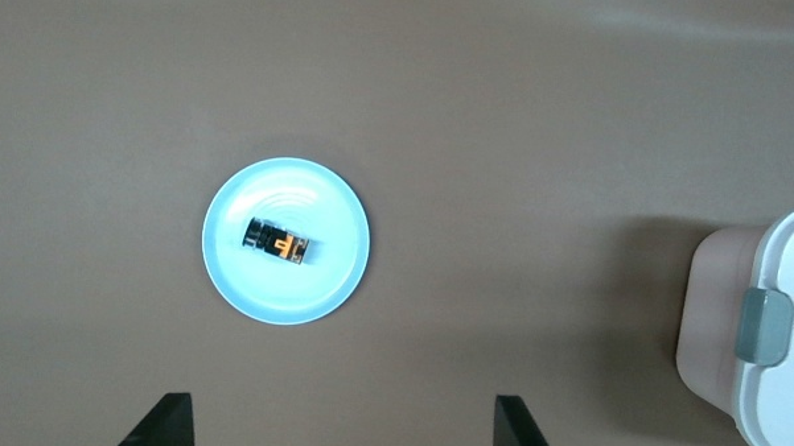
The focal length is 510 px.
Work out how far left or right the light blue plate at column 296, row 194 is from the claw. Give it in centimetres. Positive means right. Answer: -8.0
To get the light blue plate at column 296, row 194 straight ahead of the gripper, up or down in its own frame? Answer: up
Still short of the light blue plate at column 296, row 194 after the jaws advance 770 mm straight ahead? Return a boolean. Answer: False
